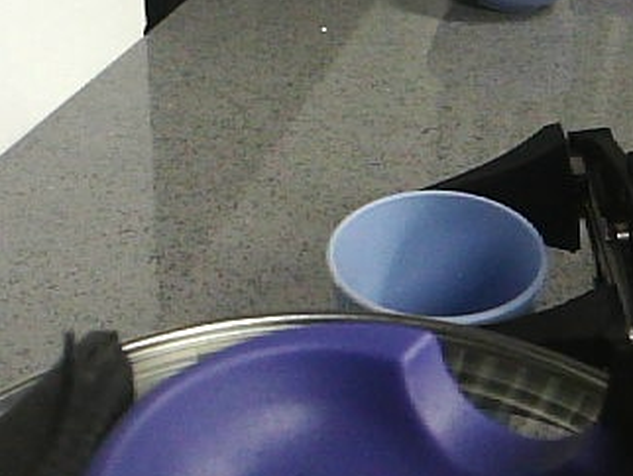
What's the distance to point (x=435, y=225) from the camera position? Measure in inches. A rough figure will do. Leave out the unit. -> 16
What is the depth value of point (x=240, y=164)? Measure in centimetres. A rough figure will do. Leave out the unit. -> 64
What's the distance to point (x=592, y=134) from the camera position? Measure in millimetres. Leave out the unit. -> 397
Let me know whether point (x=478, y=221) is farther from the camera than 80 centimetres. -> no
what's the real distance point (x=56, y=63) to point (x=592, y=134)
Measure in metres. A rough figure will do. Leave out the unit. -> 0.41
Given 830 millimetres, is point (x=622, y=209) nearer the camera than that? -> yes
